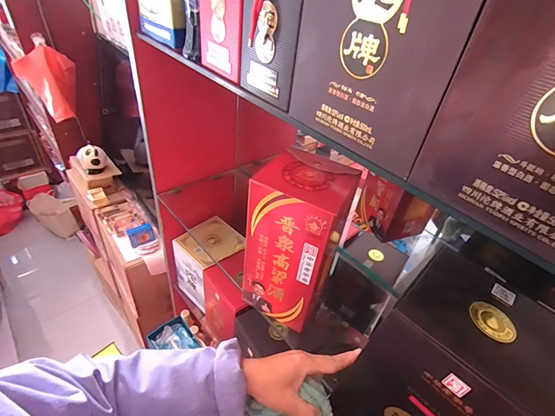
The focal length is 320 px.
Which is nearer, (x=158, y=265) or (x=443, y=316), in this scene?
(x=443, y=316)

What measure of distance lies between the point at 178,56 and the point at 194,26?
0.094 metres

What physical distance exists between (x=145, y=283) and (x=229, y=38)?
1112 millimetres

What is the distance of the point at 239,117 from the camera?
0.891 m

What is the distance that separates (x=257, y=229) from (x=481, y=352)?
29.6 cm

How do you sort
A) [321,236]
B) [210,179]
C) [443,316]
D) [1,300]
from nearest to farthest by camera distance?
[443,316] → [321,236] → [210,179] → [1,300]

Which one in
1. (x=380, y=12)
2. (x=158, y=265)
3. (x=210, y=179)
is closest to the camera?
(x=380, y=12)

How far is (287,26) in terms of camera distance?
0.309m

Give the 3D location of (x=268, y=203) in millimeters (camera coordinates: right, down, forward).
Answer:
(-12, -6, 427)

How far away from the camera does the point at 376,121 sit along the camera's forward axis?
268 mm

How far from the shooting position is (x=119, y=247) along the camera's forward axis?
1202 millimetres

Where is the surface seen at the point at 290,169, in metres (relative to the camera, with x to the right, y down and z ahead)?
(0.019, -0.056, 0.450)

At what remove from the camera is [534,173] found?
19.6 centimetres

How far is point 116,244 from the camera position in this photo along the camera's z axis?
122.2 cm

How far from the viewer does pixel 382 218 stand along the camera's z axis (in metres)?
0.748

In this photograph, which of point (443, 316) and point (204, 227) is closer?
point (443, 316)

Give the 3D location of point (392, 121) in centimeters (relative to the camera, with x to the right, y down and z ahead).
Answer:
(9.4, -7.1, 25.8)

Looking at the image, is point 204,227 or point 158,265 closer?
point 204,227

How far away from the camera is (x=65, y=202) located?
246.6 cm

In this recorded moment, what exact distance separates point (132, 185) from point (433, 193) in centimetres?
147.1

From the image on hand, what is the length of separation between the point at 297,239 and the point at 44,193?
263.2cm

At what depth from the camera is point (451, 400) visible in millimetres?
276

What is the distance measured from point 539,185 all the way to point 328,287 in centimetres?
87.5
